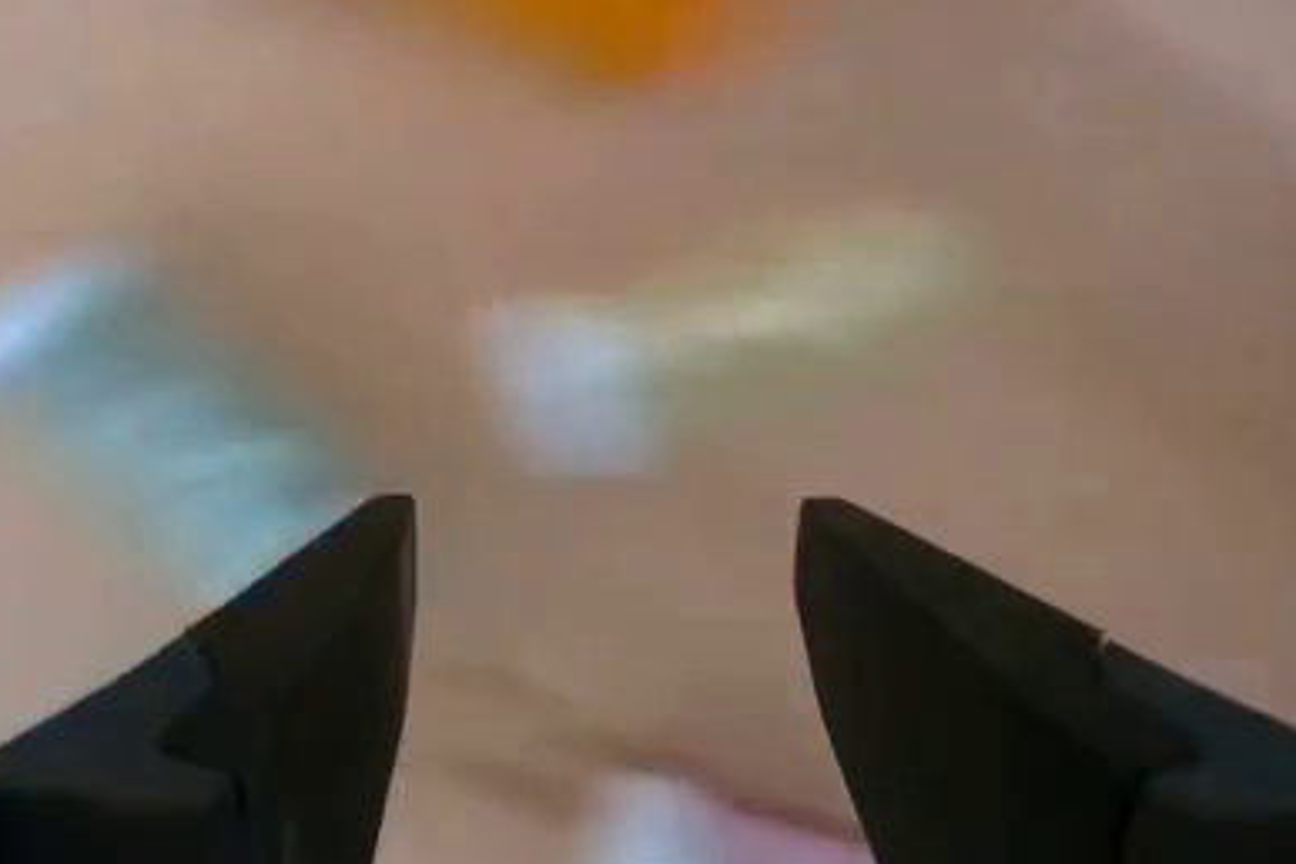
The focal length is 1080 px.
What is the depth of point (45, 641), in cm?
16.7
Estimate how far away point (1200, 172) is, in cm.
17.5
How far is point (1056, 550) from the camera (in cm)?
18.2
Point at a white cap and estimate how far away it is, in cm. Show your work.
Position in the image: (560, 349)
Opposite edges: (562, 304), (579, 474)
Span in pixels = √((579 − 562)² + (474 − 304)²) = 171 px
Actual span ≈ 2.7 cm
Distance from the camera = focal length × actual span / span in pixels = 1080 × 2.7 / 171 = 17.1 cm
